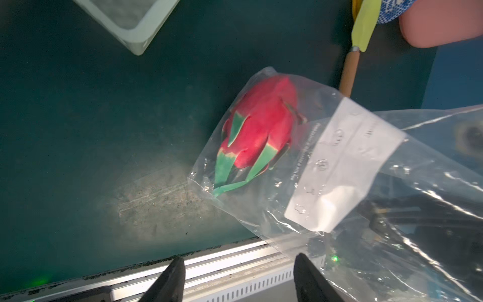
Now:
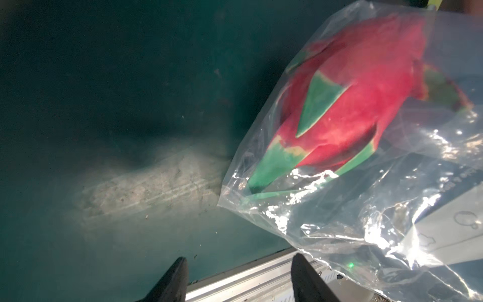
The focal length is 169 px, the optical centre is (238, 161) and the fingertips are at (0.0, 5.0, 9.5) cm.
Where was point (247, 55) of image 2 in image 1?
[208, 105]
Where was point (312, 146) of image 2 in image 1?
[238, 151]
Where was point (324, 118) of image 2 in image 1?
[240, 134]
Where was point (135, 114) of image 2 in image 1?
[145, 144]
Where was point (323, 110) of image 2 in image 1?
[238, 130]
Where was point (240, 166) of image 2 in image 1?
[207, 169]
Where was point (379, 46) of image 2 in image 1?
[263, 93]
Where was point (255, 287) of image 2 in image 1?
[237, 264]
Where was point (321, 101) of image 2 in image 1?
[236, 126]
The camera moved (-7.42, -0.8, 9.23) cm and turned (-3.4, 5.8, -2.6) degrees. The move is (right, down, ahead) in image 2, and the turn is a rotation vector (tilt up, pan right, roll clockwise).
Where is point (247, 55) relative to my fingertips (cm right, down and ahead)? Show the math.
In image 1: (208, 105)
Lens distortion: small
Without the rotation = (208, 105) rotated by (3.4, -5.8, 2.6) degrees = (192, 90)
Shift in x = 192 − 247 = -55 px
Pixels from centre = 192 − 238 = -46 px
Depth = (focal length × move right − pixels from centre × move ahead) ÷ shift = (169 × (-7.42) − (-46) × 9.23) ÷ (-55) = (-1253.98 − (-424.58)) ÷ (-55) = -829.4 ÷ (-55) = 15.1 cm
Right of the camera ≈ 0.8 cm
Down from the camera ≈ -8.9 cm
From the fingertips = (right, down, depth) − fingertips = (0.8, -8.9, 15.1) − (0.0, 5.0, 9.5) = (0.8, -13.9, 5.6) cm
Would the fingertips close on that exact spot? no
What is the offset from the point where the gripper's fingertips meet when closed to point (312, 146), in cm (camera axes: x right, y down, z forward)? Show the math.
In image 1: (238, 151)
Lens distortion: small
Without the rotation = (238, 151) rotated by (3.4, -5.8, 2.6) degrees = (221, 140)
Shift in x = 221 − 312 = -91 px
Pixels from centre = 221 − 238 = -17 px
Depth = (focal length × move right − pixels from centre × move ahead) ÷ shift = (169 × (-7.42) − (-17) × 9.23) ÷ (-91) = (-1253.98 − (-156.91)) ÷ (-91) = -1097.07 ÷ (-91) = 12.1 cm
Right of the camera = (x − centre x) × depth ÷ focal length = (312 − 238) × 12.1 ÷ 169 = 5.3 cm
Down from the camera = (y − centre y) × depth ÷ focal length = (146 − 161) × 12.1 ÷ 169 = -1.1 cm
From the fingertips = (right, down, depth) − fingertips = (5.3, -1.1, 12.1) − (0.0, 5.0, 9.5) = (5.3, -6.1, 2.6) cm
Would the fingertips close on that exact spot? no
